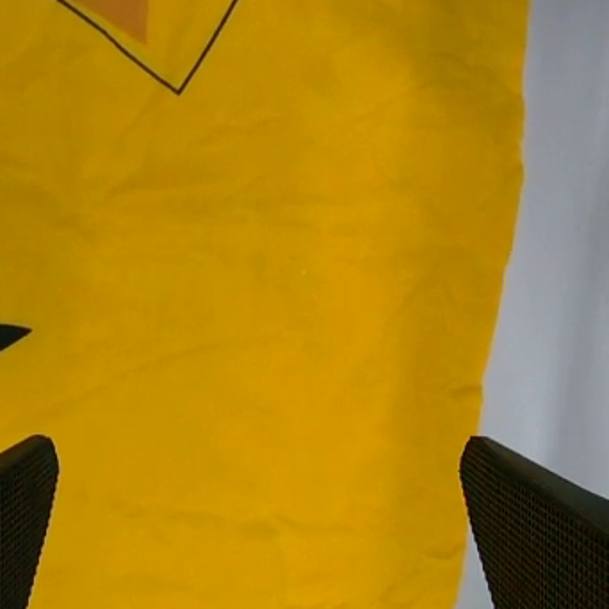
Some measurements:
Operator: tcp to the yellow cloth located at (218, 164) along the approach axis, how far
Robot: 20.5 centimeters
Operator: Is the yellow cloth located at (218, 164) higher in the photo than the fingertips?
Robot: yes
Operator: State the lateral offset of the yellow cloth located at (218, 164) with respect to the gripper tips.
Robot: left: 2.1 centimeters
